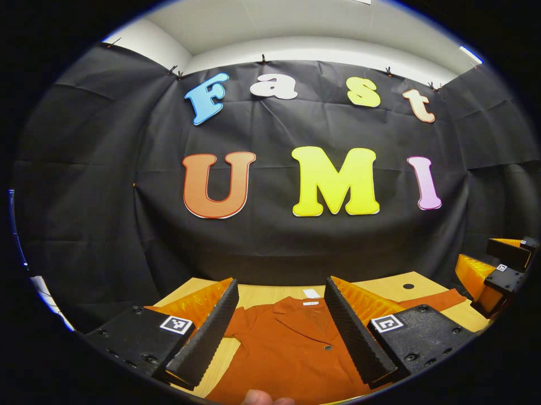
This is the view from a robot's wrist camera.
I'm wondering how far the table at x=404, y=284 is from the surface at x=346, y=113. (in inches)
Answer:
Best guess: 34.9 inches.
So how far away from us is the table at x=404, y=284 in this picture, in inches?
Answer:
Looks like 21.2 inches.
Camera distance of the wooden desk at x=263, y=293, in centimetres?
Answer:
61.9 centimetres, roughly.
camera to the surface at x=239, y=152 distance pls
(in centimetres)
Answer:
Depth: 66.6 centimetres.
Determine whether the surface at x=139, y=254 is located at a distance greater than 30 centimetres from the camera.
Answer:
yes
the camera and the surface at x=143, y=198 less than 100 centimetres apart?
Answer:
yes
